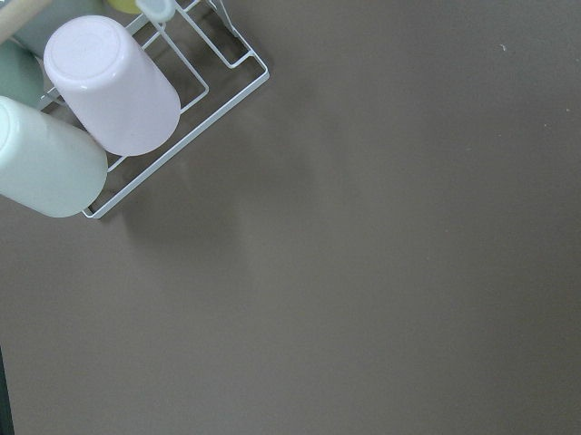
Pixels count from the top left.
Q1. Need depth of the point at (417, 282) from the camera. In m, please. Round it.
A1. Approximately 0.39 meters.

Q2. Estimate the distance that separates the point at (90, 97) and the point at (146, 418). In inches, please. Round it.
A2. 12 inches or so.

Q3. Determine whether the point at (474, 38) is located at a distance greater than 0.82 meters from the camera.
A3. No.

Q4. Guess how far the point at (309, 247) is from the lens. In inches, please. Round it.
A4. Roughly 16 inches.

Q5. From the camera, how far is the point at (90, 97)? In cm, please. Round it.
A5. Maybe 27 centimeters.

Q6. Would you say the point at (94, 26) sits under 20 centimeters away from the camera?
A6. No.

